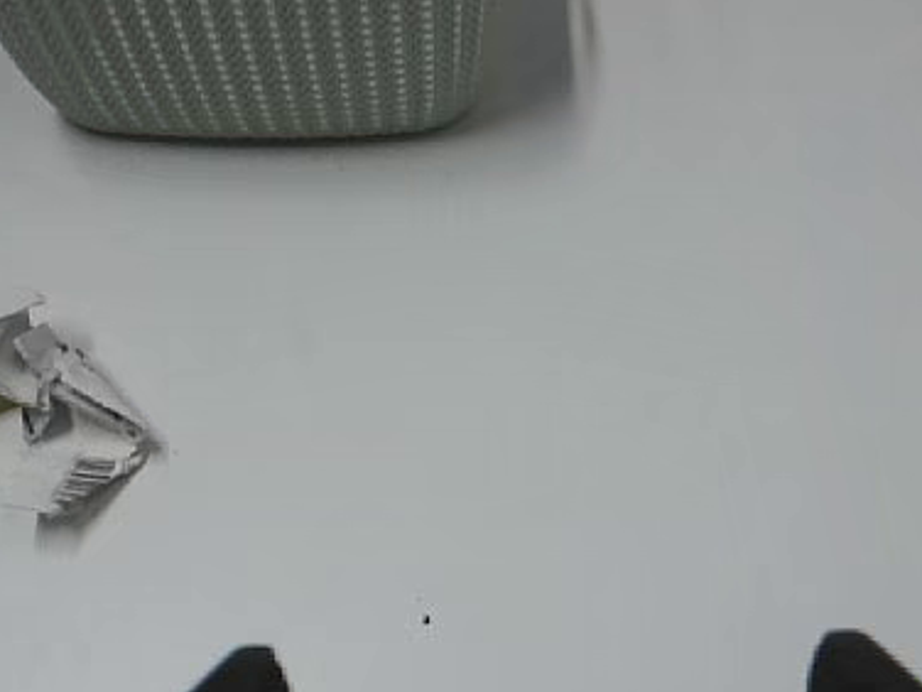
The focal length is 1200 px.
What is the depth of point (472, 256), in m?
0.450
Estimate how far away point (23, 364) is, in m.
0.393
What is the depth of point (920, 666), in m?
0.359
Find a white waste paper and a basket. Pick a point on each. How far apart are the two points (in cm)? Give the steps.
White waste paper: at (18, 354), depth ≈ 39.2 cm
Basket: at (150, 35), depth ≈ 42.9 cm
Offset in the image plane ≈ 12.0 cm
Depth offset = 42.9 - 39.2 = 3.7 cm
Distance = √(offset in the image plane² + depth offset²) = √(12.0² + 3.7²) = 12.6 cm
